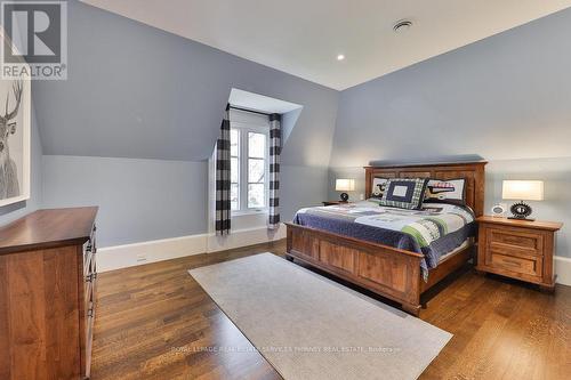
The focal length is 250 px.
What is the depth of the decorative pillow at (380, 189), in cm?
414.5
